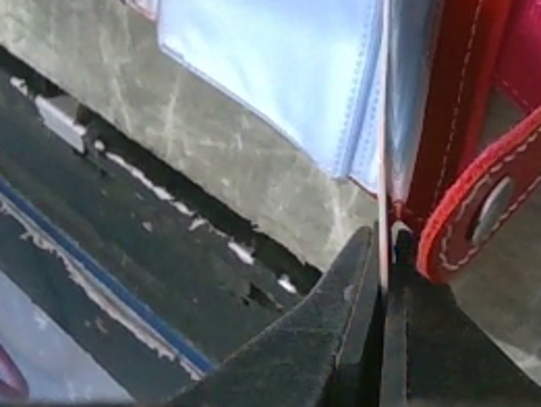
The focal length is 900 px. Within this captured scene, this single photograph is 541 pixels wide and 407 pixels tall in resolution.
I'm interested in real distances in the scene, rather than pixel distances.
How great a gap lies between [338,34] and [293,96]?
0.073ft

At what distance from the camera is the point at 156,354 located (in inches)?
12.46

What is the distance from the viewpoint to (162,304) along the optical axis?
305 millimetres

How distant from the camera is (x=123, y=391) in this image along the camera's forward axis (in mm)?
374

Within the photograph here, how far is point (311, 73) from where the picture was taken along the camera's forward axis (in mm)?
167

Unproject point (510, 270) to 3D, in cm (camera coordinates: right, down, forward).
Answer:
(4.5, 1.3, 16.5)

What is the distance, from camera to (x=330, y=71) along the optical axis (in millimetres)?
162

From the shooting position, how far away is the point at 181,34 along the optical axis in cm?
19.7

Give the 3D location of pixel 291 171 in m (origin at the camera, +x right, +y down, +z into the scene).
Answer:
(0.006, -0.008, 0.210)

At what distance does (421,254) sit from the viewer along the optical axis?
117 millimetres

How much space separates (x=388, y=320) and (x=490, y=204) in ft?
0.110

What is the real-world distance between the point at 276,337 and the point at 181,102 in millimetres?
147

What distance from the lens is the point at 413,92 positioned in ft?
0.492

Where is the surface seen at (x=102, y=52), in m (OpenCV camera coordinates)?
(-0.046, -0.043, 0.261)

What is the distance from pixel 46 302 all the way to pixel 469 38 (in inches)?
11.53

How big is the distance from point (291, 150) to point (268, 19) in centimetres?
4.3

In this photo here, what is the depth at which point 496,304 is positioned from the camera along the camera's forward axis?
173 millimetres
